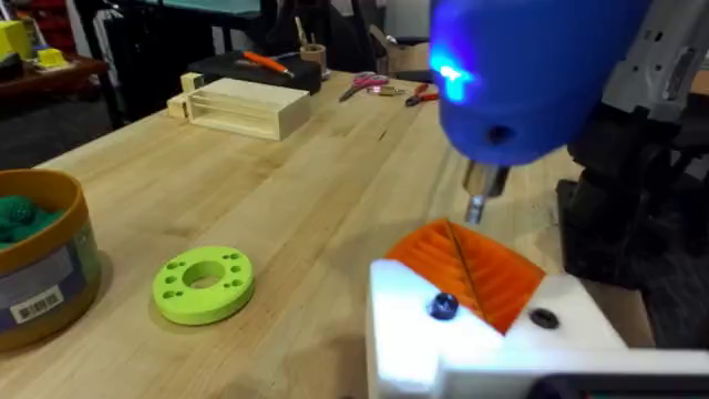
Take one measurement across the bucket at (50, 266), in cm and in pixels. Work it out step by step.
True span ≈ 14.4 cm
Edges: (50, 171), (50, 334)
Span in the image = 334 - 171 = 163 px
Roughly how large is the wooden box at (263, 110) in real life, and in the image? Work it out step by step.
True span ≈ 21.2 cm
Edges: (188, 98), (308, 118)
Span in the image = √((308 - 188)² + (118 - 98)²) = 122 px
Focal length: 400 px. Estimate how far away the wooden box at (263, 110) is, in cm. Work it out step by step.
Depth = focal length × true span / span in the image = 400 × 21.2 / 122 = 69.5 cm
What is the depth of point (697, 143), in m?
1.343
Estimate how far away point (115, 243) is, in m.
0.437
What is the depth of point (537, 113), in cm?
8.4
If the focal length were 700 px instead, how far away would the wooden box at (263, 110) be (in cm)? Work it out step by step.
Depth = focal length × true span / span in the image = 700 × 21.2 / 122 = 121.6 cm
